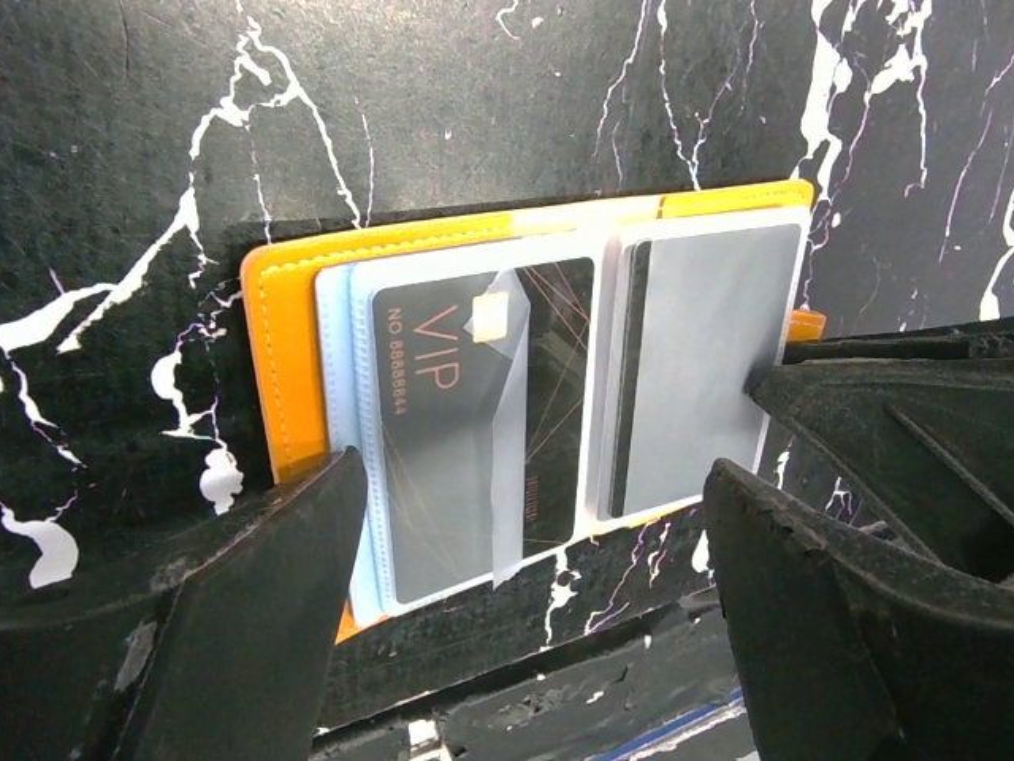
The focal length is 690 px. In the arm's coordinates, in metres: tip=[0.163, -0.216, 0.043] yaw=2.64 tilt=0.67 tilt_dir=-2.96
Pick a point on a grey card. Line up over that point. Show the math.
Grey card: pixel (702, 355)
Where the gripper would land: (485, 428)
Gap right in the picture ~ 0.068 m
Gap up in the picture ~ 0.004 m
Picture right, in the arm's axes = (cos(yaw), sin(yaw)) = (cos(2.64), sin(2.64)) = (-0.877, 0.481)
Picture up, in the arm's axes = (-sin(yaw), cos(yaw)) = (-0.481, -0.877)
Move = gap right * picture right + gap up * picture up = 0.068 * (-0.877, 0.481) + 0.004 * (-0.481, -0.877) = (-0.062, 0.029) m
Target = tip + move = (0.163, -0.216) + (-0.062, 0.029) = (0.101, -0.187) m
Distance to move = sqrt((-0.062)**2 + 0.029**2) = 0.068 m
Lined up before moving (within 0.02 m)? 0.068 >= 0.02, so no
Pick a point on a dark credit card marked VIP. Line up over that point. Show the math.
Dark credit card marked VIP: pixel (450, 398)
Where the gripper would land: (485, 428)
Gap right in the picture ~ -0.008 m
Gap up in the picture ~ 0.010 m
Picture right, in the arm's axes = (cos(yaw), sin(yaw)) = (cos(2.64), sin(2.64)) = (-0.877, 0.481)
Picture up, in the arm's axes = (-sin(yaw), cos(yaw)) = (-0.481, -0.877)
Move = gap right * picture right + gap up * picture up = -0.008 * (-0.877, 0.481) + 0.010 * (-0.481, -0.877) = (0.002, -0.013) m
Target = tip + move = (0.163, -0.216) + (0.002, -0.013) = (0.165, -0.229) m
Distance to move = sqrt(0.002**2 + (-0.013)**2) = 0.013 m
Lined up before moving (within 0.02 m)? 0.013 < 0.02, so yes
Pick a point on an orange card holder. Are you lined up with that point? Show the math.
Orange card holder: pixel (282, 365)
Where the gripper would land: (485, 428)
Gap right in the picture ~ -0.042 m
Gap up in the picture ~ 0.025 m
Picture right, in the arm's axes = (cos(yaw), sin(yaw)) = (cos(2.64), sin(2.64)) = (-0.877, 0.481)
Picture up, in the arm's axes = (-sin(yaw), cos(yaw)) = (-0.481, -0.877)
Move = gap right * picture right + gap up * picture up = -0.042 * (-0.877, 0.481) + 0.025 * (-0.481, -0.877) = (0.025, -0.042) m
Target = tip + move = (0.163, -0.216) + (0.025, -0.042) = (0.188, -0.258) m
Distance to move = sqrt(0.025**2 + (-0.042)**2) = 0.049 m
Lined up (within 0.02 m)? 0.049 >= 0.02, so no
